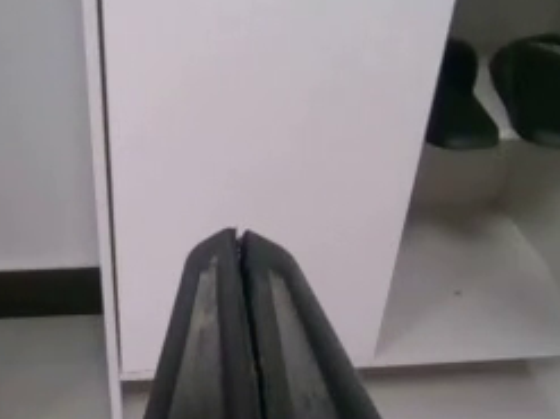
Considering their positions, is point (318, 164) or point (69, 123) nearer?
point (318, 164)

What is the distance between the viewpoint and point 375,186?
23.90 inches

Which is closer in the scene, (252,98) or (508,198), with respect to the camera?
(252,98)

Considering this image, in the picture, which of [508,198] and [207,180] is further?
[508,198]

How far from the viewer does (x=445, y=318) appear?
77.8 centimetres

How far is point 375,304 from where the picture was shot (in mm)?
679

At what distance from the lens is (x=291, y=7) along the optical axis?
0.51m

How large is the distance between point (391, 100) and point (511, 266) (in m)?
0.36

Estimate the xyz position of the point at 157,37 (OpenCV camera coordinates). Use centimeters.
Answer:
(-8.2, -11.2, 49.9)

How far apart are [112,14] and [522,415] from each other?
1.958 feet

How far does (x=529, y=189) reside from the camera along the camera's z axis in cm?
88.8

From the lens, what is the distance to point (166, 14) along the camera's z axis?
492mm

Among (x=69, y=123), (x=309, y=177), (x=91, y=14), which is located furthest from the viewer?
(x=69, y=123)

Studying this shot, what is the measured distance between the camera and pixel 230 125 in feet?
1.80

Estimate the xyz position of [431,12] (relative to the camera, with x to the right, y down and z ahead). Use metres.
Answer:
(0.098, -0.130, 0.538)

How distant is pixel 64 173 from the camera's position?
2.710 ft

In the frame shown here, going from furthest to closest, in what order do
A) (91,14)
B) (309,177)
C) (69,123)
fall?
(69,123)
(309,177)
(91,14)

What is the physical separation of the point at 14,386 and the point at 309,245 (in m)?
0.41

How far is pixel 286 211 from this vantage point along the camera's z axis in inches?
23.69

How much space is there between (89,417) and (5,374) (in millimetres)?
120

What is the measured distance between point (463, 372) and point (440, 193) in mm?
210

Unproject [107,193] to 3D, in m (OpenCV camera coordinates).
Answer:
(-0.130, -0.012, 0.555)

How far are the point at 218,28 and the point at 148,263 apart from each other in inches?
7.73
